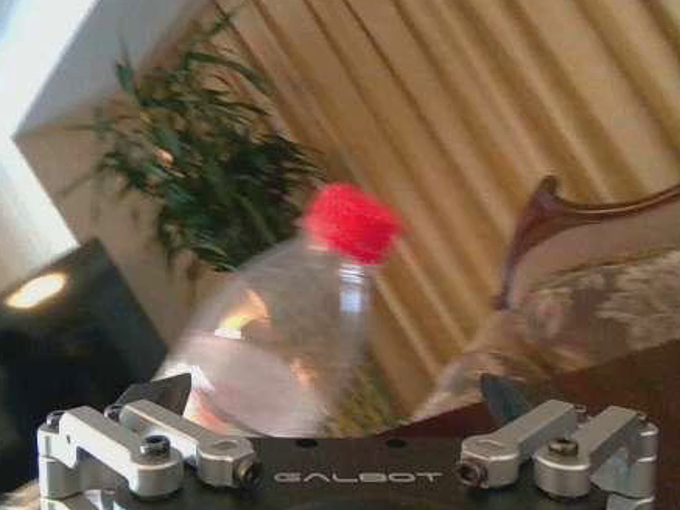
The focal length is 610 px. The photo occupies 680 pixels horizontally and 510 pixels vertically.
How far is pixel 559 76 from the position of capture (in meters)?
2.181

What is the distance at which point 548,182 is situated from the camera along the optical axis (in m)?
1.818

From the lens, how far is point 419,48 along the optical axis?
2400 millimetres

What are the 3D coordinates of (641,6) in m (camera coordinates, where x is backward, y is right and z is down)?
(-1.979, 0.967, -0.798)

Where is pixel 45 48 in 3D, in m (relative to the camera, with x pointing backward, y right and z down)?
(-2.329, -1.165, -0.819)

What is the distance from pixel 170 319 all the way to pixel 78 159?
0.901 m

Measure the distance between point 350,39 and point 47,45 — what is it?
1.219 meters

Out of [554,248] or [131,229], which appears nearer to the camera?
[554,248]

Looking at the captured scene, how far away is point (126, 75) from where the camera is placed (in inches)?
82.23

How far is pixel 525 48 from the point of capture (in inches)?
86.80

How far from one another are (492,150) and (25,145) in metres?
2.075

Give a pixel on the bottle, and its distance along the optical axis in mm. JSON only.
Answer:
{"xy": [269, 352], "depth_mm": 224}

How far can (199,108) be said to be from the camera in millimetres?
2272

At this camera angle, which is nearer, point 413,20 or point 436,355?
point 413,20

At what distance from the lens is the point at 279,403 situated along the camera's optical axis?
0.227 m

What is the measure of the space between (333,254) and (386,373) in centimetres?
284.9

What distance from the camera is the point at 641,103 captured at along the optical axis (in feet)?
6.829

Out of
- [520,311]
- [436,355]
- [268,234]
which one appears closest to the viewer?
[520,311]
